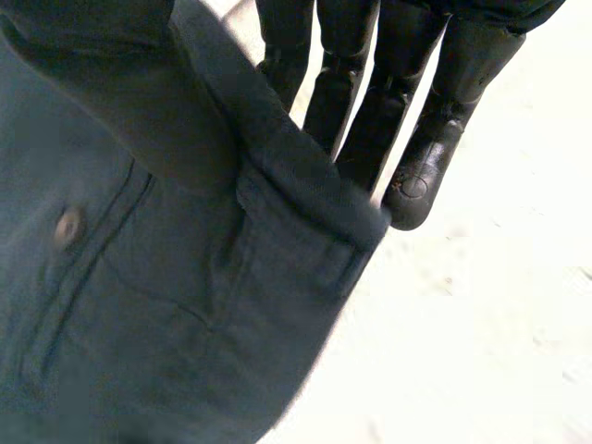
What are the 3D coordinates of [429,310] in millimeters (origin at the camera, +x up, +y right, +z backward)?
(-148, 222, -588)

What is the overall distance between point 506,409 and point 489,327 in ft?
0.376

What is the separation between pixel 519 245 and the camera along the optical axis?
1.843ft

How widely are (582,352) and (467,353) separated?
148 millimetres

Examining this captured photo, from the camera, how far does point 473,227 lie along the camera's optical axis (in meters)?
0.590

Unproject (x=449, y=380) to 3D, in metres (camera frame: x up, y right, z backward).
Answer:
(-0.250, 0.241, -0.559)

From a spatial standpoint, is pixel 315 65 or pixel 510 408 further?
pixel 315 65

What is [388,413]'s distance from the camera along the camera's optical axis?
58.0 cm

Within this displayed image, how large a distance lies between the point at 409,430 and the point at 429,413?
0.137ft

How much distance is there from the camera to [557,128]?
22.72 inches

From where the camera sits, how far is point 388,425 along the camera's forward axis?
57.7 centimetres

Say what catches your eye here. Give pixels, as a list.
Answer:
- waistband (305, 176)
- small button (67, 228)

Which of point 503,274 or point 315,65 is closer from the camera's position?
point 503,274

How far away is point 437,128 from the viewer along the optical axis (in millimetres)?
508

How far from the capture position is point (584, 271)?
20.66 inches

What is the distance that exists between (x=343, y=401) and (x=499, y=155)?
48.5 cm

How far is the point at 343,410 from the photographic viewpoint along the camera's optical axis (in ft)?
1.986
